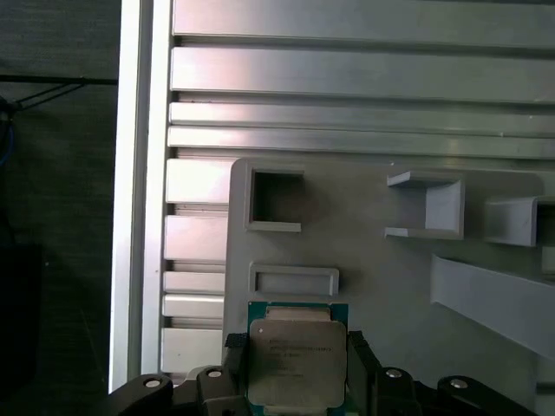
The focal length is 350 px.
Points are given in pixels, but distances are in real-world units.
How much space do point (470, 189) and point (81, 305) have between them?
1.171 m

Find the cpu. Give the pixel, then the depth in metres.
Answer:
(292, 364), 0.149 metres

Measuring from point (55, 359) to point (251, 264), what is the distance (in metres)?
1.173

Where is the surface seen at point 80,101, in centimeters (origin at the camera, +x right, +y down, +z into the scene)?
(-63.3, -35.5, 110.3)

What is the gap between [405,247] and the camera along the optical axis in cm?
23.5

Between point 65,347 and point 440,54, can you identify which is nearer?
point 440,54

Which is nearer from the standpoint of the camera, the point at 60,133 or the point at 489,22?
the point at 489,22

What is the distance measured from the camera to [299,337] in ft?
0.491

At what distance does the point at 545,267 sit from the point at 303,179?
0.183 meters

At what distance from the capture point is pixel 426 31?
243mm

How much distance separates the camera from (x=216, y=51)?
9.58 inches

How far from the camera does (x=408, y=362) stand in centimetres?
23.4

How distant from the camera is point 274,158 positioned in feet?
0.798

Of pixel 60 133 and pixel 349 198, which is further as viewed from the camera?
pixel 60 133

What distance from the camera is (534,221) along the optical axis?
197 millimetres

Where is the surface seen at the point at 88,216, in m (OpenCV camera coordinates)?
(-0.599, 0.015, 1.091)

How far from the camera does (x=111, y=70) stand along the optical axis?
1.105 meters

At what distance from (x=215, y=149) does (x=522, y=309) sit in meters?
0.199
